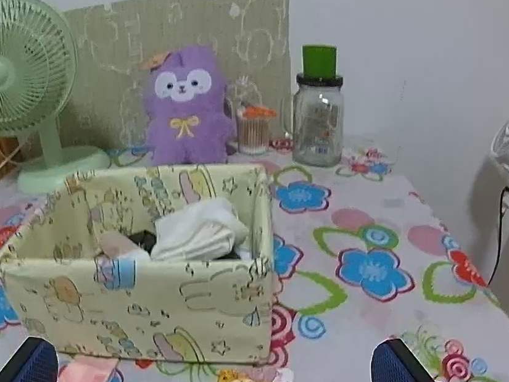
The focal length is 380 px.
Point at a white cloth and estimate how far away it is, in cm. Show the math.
Pixel: (204, 229)
Endpoints: (153, 248), (238, 219)
Size in the image = √((238 - 153)² + (248 - 219)²) = 90 px
Real size ≈ 7.0 cm
Distance from the camera = focal length · real size / size in the image = 380 · 7.0 / 90 = 29.6 cm
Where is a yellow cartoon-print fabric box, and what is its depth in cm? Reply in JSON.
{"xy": [87, 302], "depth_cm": 24.8}
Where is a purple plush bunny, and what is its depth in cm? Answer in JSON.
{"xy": [190, 129], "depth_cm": 56.9}
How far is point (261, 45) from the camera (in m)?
0.620
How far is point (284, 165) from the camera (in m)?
0.594
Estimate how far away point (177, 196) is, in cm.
36.7
